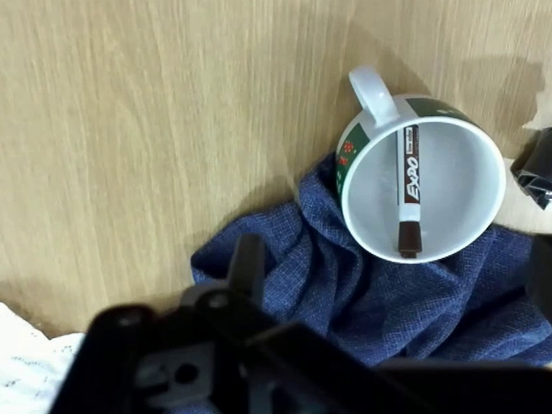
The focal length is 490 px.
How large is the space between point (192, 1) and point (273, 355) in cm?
33.3

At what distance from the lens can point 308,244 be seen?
441 millimetres

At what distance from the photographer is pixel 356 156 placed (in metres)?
0.331

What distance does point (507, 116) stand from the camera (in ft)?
1.370

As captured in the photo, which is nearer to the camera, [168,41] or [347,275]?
[168,41]

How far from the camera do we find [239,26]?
0.374m

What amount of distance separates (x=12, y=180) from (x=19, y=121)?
0.056 meters

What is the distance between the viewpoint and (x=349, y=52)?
1.268 feet

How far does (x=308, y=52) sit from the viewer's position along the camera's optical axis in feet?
1.264

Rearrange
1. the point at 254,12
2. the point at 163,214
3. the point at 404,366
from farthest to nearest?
the point at 163,214 → the point at 254,12 → the point at 404,366

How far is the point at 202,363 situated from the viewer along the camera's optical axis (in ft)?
0.383

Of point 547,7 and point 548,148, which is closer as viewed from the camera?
point 547,7

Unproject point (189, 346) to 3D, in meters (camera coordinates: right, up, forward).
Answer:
(-0.019, -0.032, 0.114)

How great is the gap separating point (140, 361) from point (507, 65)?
0.397m

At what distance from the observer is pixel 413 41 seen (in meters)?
0.384

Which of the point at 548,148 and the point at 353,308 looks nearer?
the point at 548,148

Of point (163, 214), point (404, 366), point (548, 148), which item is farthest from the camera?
point (163, 214)

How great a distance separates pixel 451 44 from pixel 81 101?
298 mm

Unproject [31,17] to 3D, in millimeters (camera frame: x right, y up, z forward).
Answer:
(-177, 138, 366)

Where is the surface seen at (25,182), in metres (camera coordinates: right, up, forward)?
(-0.213, 0.021, 0.432)

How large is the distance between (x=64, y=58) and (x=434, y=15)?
0.939 ft

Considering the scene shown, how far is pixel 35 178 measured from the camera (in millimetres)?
430

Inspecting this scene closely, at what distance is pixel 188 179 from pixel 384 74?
18.9 centimetres
